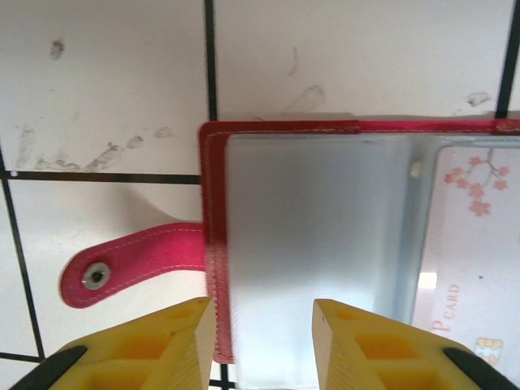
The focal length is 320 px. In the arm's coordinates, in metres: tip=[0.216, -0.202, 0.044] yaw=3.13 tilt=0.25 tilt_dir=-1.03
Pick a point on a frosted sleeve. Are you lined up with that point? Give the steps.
Frosted sleeve: pixel (317, 236)
Where the gripper would land: (273, 263)
Error right in the image ≈ 0.016 m
Error up in the image ≈ 0.012 m
Image right, in the arm's axes = (cos(yaw), sin(yaw)) = (cos(3.13), sin(3.13)) = (-1.000, 0.012)
Image up, in the arm's axes = (-sin(yaw), cos(yaw)) = (-0.012, -1.000)
Move = error right * image right + error up * image up = 0.016 * (-1.000, 0.012) + 0.012 * (-0.012, -1.000) = (-0.016, -0.012) m
New position = tip + move = (0.216, -0.202) + (-0.016, -0.012) = (0.200, -0.214) m
Length of the move = sqrt((-0.016)^2 + (-0.012)^2) = 0.02000 m
Lined up (within 0.02 m)? 0.02000 >= 0.02, so no
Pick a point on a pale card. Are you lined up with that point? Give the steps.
Pale card: pixel (475, 260)
Where the gripper would land: (273, 263)
Error right in the image ≈ 0.071 m
Error up in the image ≈ 0.008 m
Image right, in the arm's axes = (cos(yaw), sin(yaw)) = (cos(3.13), sin(3.13)) = (-1.000, 0.012)
Image up, in the arm's axes = (-sin(yaw), cos(yaw)) = (-0.012, -1.000)
Move = error right * image right + error up * image up = 0.071 * (-1.000, 0.012) + 0.008 * (-0.012, -1.000) = (-0.071, -0.007) m
New position = tip + move = (0.216, -0.202) + (-0.071, -0.007) = (0.145, -0.209) m
Length of the move = sqrt((-0.071)^2 + (-0.007)^2) = 0.071 m
Lined up (within 0.02 m)? 0.071 >= 0.02, so no
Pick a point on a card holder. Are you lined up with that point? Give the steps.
Card holder: pixel (213, 203)
Where the gripper would land: (273, 263)
Error right in the image ≈ -0.024 m
Error up in the image ≈ 0.024 m
Image right, in the arm's axes = (cos(yaw), sin(yaw)) = (cos(3.13), sin(3.13)) = (-1.000, 0.012)
Image up, in the arm's axes = (-sin(yaw), cos(yaw)) = (-0.012, -1.000)
Move = error right * image right + error up * image up = -0.024 * (-1.000, 0.012) + 0.024 * (-0.012, -1.000) = (0.024, -0.024) m
New position = tip + move = (0.216, -0.202) + (0.024, -0.024) = (0.240, -0.226) m
Length of the move = sqrt(0.024^2 + (-0.024)^2) = 0.034 m
Lined up (within 0.02 m)? 0.034 >= 0.02, so no
